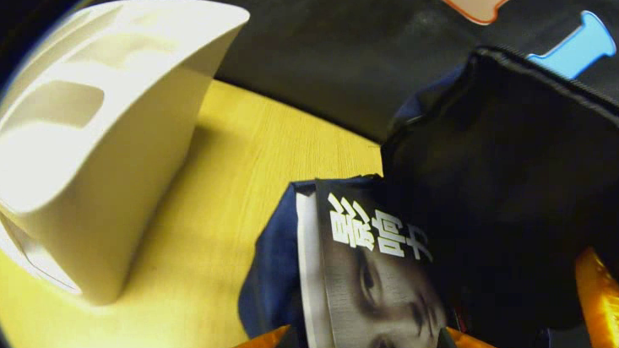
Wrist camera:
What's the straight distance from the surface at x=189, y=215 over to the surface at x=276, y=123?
23.3 cm
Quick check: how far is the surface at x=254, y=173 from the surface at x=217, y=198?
6.8 cm
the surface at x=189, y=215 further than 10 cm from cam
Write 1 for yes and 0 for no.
1
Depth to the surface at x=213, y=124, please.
36.6 cm
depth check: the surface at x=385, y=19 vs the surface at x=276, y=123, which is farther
The surface at x=276, y=123
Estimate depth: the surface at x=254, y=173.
34.3 cm
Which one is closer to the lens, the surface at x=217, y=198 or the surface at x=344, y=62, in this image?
The surface at x=217, y=198
